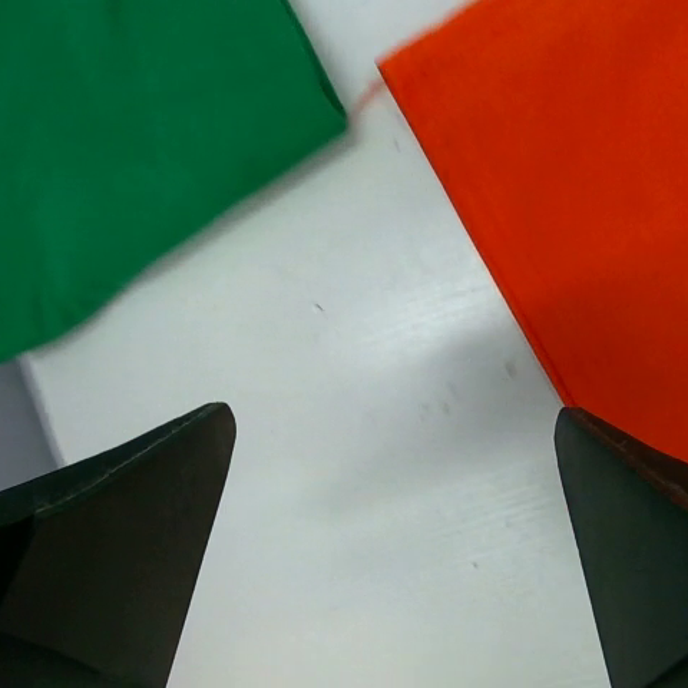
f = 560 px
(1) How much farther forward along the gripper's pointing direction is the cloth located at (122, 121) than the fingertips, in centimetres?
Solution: 19.9 centimetres
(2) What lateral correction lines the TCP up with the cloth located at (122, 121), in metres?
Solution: 0.150 metres to the left
